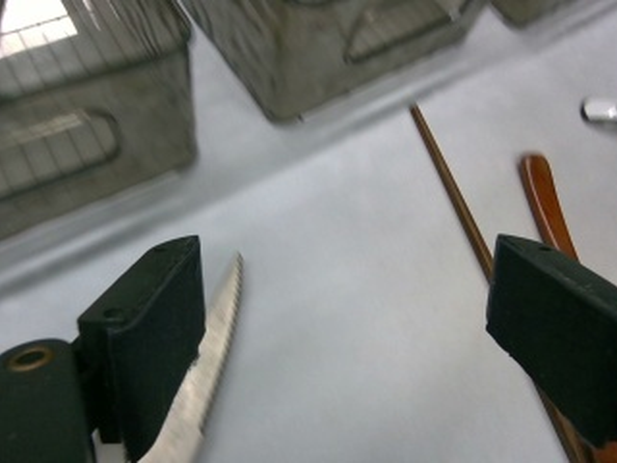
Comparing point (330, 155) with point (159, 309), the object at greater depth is point (330, 155).
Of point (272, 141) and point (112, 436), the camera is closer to point (112, 436).
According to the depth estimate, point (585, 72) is 27.7 cm from the camera.
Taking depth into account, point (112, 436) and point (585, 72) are 33.3 cm apart.
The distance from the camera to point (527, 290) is 8.3 cm.
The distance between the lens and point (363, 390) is 18.0 cm.
